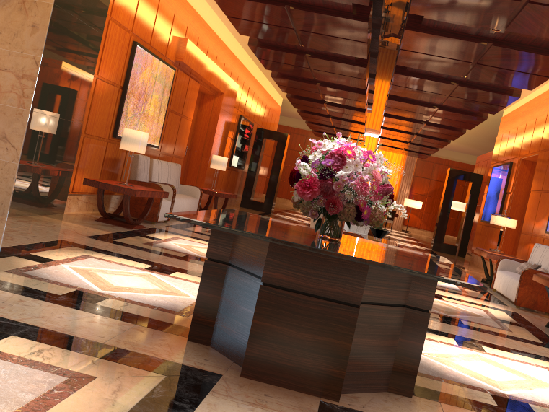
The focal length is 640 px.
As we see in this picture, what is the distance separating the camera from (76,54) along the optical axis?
25.3ft

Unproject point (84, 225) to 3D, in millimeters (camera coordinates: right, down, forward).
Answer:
(-2282, 233, 7737)

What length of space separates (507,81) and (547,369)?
5.80 meters

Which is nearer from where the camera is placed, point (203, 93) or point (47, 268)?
point (47, 268)

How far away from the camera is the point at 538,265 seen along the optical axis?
31.4 feet

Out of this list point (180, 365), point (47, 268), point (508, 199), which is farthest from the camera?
point (508, 199)

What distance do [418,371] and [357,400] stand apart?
1.00m

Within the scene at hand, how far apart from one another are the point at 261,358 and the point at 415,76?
863 cm

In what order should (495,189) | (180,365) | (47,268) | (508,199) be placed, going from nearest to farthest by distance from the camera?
(180,365), (47,268), (508,199), (495,189)

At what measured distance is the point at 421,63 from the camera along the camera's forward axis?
984 centimetres

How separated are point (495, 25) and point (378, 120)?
17756mm

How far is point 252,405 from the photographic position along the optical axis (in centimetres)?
293

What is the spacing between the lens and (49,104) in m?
7.37

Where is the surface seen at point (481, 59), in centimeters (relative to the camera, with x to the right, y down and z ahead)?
(288, -204, 880)

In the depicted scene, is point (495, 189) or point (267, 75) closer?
point (495, 189)

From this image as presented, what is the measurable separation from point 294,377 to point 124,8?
23.0 feet

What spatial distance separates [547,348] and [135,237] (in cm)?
468

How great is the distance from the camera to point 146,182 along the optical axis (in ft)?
30.9

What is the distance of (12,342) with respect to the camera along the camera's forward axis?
3.08m

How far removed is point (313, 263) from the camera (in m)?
3.25

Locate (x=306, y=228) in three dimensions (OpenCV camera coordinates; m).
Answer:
(0.22, 0.15, 4.40)

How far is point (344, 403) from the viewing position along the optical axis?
324cm

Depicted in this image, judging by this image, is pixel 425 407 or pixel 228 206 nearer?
pixel 425 407
